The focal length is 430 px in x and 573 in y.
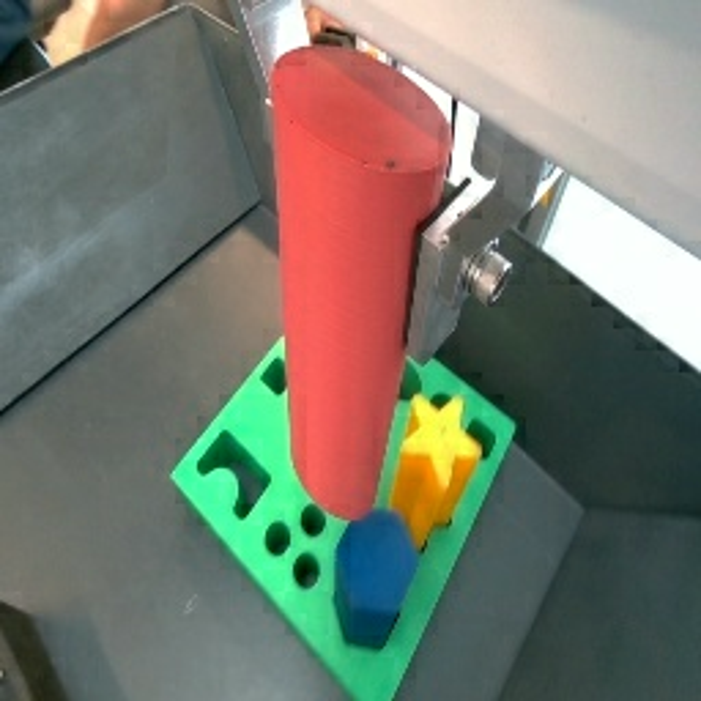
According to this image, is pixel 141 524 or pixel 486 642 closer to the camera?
pixel 486 642

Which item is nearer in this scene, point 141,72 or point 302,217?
point 302,217

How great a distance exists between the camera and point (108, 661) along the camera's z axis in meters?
0.36

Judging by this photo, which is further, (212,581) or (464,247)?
(212,581)

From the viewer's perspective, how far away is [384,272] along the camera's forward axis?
12.5cm

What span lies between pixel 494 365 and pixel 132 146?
46.8 cm

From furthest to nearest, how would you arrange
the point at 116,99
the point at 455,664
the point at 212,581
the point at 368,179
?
the point at 116,99 > the point at 212,581 > the point at 455,664 > the point at 368,179

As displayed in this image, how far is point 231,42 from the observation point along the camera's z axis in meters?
0.54

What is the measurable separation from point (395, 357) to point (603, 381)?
12.03 inches

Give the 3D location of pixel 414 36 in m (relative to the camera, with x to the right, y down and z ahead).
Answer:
(0.013, -0.043, 0.077)

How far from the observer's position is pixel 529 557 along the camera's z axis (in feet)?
1.31

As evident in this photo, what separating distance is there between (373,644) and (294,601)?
0.222 ft

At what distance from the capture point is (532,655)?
0.35 metres

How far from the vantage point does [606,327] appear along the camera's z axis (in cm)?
35.6

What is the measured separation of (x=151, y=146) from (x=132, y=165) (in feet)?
0.10

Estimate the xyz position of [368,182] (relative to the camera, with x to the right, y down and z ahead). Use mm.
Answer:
(6, -32, 107)

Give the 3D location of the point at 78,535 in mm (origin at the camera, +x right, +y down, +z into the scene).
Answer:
(-252, 132, 404)

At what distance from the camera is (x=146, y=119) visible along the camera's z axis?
0.53 metres

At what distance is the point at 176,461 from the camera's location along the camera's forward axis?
43.8cm

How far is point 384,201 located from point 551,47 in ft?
0.17

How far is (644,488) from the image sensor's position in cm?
37.4

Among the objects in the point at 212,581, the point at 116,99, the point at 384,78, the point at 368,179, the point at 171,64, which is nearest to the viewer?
the point at 368,179

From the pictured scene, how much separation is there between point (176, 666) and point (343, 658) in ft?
0.49
